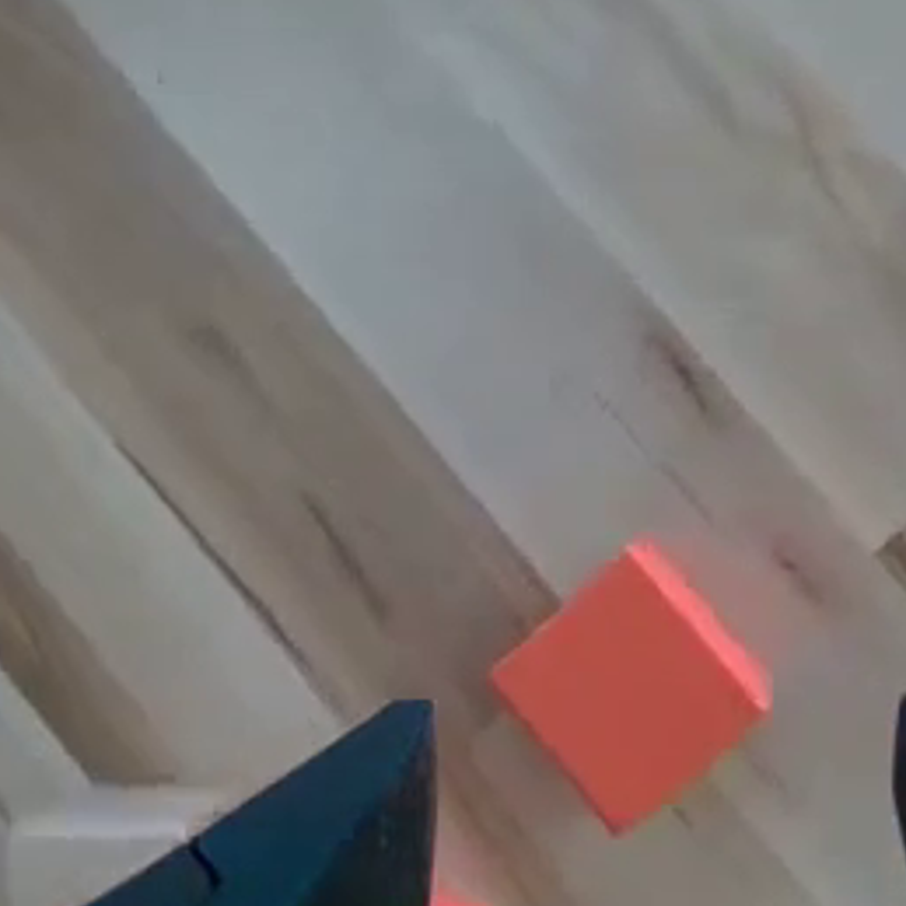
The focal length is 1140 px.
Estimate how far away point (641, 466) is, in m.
0.191
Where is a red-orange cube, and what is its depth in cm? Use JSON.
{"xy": [631, 683], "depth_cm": 16.2}
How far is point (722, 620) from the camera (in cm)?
19.0
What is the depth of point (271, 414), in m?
0.200
